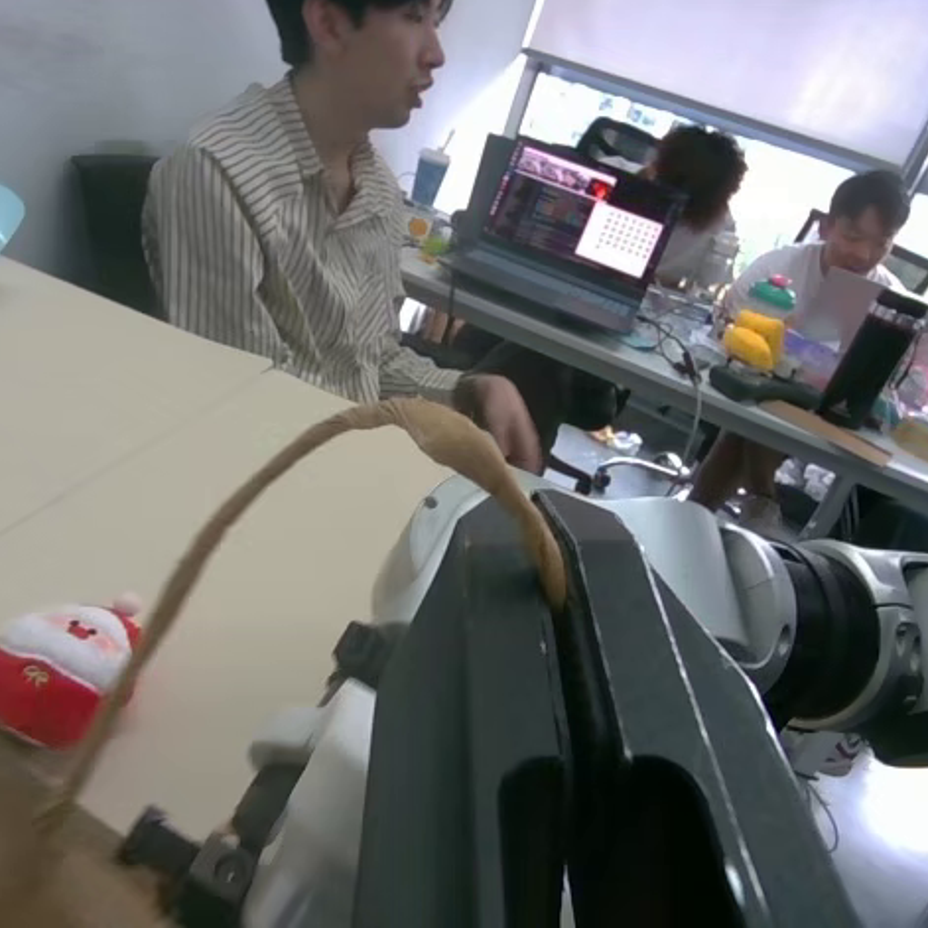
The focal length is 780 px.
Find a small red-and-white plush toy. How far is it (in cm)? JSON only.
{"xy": [44, 676], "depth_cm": 27.5}
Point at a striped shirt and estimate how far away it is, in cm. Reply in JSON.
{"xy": [268, 272], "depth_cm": 89.5}
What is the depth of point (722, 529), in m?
0.27
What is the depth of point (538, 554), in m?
0.07
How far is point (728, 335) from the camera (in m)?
1.25
